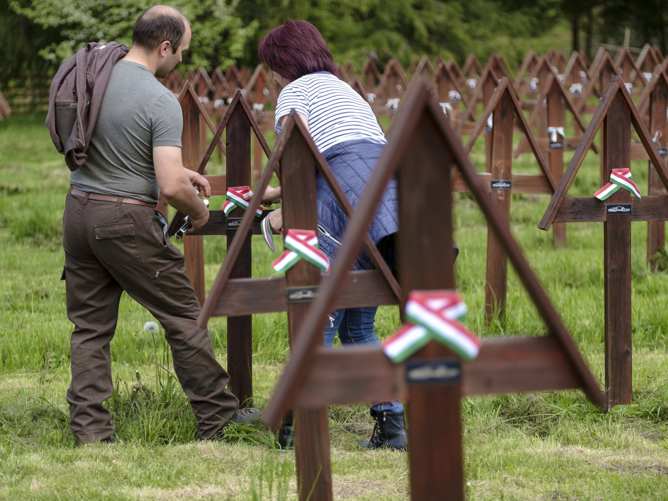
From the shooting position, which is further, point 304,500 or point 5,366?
point 5,366

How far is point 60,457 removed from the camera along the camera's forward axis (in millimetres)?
6228

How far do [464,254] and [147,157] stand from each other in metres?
7.83

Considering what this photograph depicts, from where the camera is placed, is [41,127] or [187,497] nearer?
[187,497]

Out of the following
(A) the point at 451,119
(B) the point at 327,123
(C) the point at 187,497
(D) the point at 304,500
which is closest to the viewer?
(D) the point at 304,500

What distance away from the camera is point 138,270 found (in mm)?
6445

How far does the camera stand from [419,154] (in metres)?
2.80

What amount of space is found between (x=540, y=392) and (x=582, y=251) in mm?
6548

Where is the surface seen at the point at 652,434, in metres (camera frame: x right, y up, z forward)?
(1.38, -0.80, 6.85)

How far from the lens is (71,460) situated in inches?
244

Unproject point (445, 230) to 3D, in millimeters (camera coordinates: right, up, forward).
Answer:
(198, 35, 2800)

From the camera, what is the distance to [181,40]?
257 inches

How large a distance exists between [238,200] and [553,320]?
3903 mm

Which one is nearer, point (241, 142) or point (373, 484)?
point (373, 484)

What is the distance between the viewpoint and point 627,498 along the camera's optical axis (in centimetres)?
538

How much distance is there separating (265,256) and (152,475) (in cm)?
845

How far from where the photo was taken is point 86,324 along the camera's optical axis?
6.74 meters

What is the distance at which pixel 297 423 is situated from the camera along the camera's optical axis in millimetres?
4359

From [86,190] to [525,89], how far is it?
84.5 feet

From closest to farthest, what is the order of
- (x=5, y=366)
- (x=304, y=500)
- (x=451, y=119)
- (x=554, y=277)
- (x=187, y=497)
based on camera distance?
1. (x=304, y=500)
2. (x=187, y=497)
3. (x=5, y=366)
4. (x=554, y=277)
5. (x=451, y=119)

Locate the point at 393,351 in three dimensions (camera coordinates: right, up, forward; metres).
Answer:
(0.11, -0.18, 2.79)

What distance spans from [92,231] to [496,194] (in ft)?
16.6

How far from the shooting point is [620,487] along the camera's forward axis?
18.4ft
